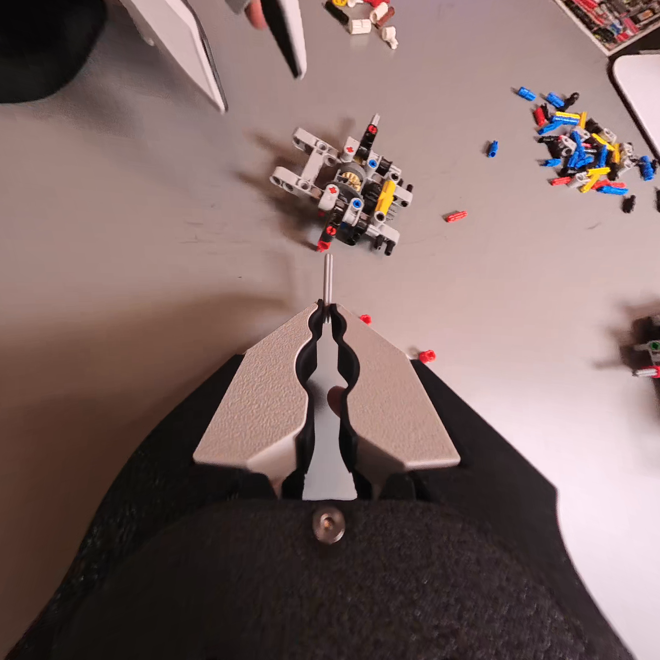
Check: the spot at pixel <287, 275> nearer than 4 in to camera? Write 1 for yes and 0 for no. 0
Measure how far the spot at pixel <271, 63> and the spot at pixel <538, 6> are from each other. approx. 11.5 in
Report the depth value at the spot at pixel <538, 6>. approx. 11.0 in
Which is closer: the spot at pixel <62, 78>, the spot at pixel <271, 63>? the spot at pixel <62, 78>
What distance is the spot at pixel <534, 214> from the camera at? approx. 8.5 in
